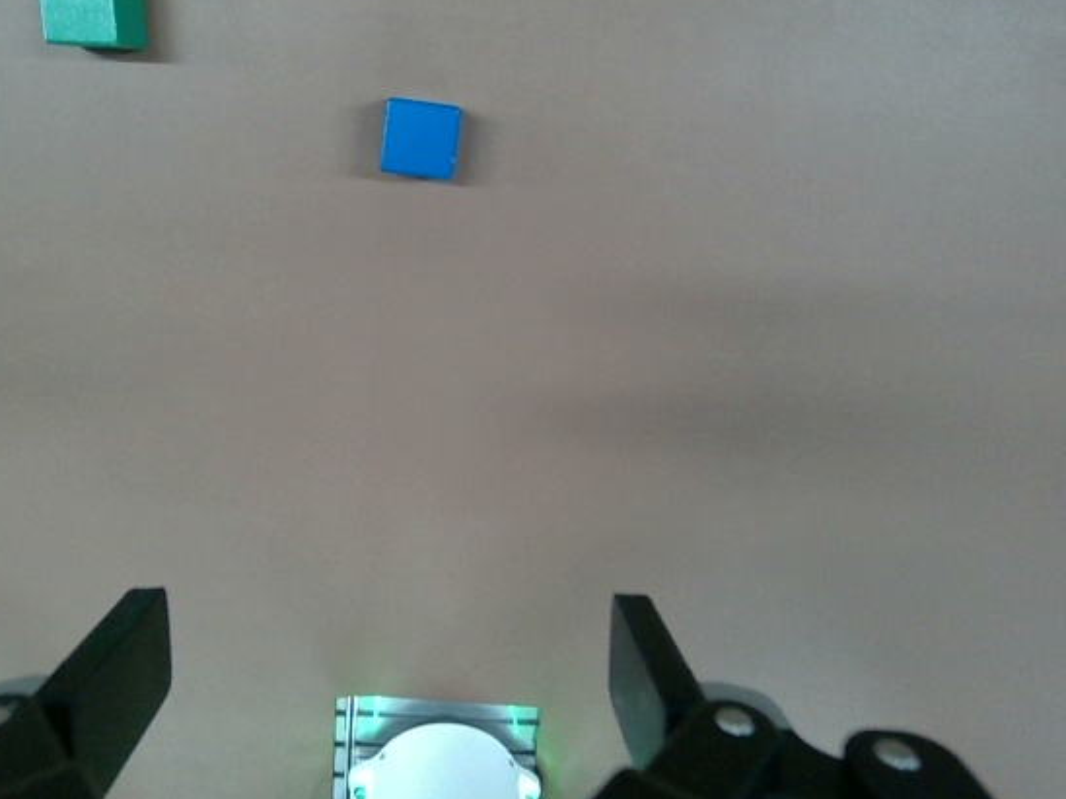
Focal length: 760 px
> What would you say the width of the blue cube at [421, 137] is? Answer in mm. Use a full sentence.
The real width of the blue cube at [421, 137] is roughly 54 mm.
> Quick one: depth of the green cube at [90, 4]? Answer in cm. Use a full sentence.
The range from the camera to the green cube at [90, 4] is 47.9 cm.
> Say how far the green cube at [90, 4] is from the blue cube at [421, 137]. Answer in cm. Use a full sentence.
The vector from the green cube at [90, 4] to the blue cube at [421, 137] has a length of 22.7 cm.
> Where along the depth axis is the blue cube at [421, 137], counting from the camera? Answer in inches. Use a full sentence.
Looking through the camera, the blue cube at [421, 137] is about 20.1 in away.
